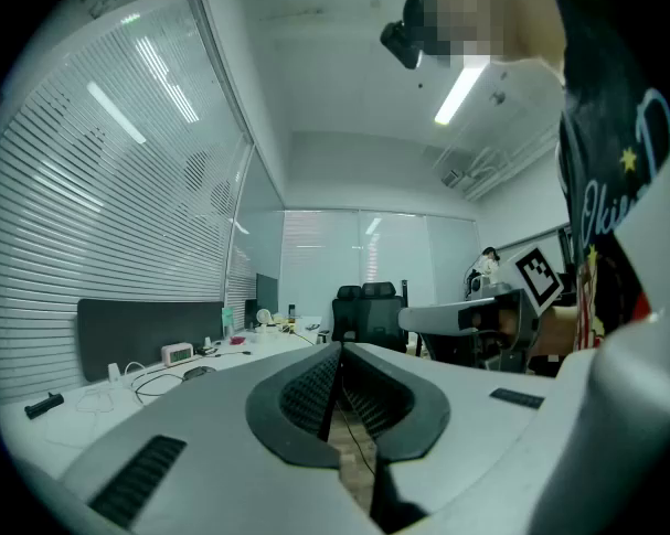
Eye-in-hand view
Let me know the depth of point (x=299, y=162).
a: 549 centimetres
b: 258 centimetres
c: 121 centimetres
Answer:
b
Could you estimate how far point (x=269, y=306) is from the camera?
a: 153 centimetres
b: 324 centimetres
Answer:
a
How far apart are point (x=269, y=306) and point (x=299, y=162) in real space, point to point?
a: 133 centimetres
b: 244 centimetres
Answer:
b
